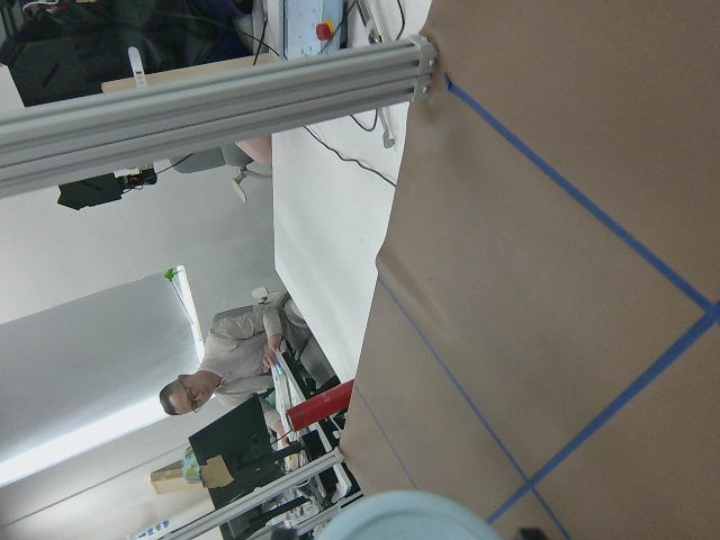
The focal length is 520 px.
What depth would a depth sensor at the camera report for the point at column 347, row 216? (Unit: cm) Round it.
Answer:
120cm
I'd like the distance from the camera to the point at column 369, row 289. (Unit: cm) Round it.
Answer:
123cm
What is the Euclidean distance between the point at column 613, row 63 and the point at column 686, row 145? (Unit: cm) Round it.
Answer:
9cm
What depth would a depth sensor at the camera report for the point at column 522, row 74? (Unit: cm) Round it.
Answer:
49cm
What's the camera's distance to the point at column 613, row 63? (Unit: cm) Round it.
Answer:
41cm
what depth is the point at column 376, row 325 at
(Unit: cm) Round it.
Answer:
99cm
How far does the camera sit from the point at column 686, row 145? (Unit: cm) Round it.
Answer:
38cm
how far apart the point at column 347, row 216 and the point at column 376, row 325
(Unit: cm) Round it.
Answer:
32cm
